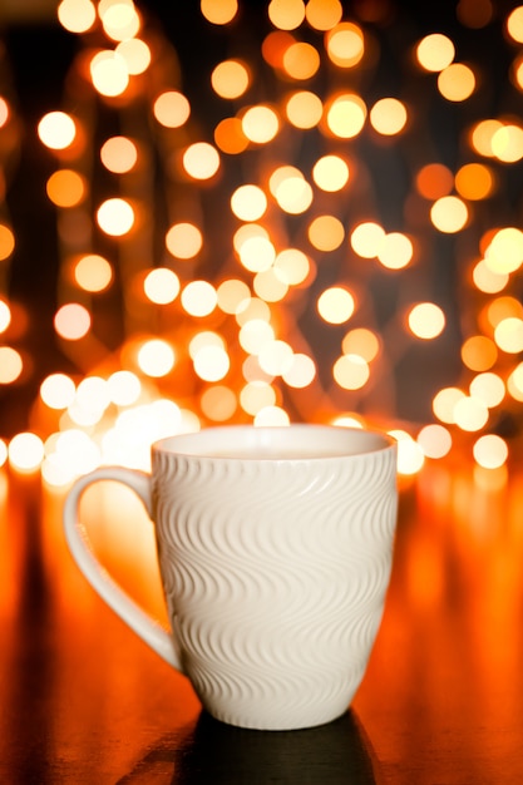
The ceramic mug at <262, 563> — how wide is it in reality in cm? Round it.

11 centimetres

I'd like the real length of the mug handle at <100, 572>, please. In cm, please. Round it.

8 centimetres

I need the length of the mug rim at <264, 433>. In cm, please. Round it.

9 centimetres

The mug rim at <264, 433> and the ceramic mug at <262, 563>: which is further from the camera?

the mug rim

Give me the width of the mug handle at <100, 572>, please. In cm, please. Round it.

3 centimetres

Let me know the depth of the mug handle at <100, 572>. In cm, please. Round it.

57 centimetres

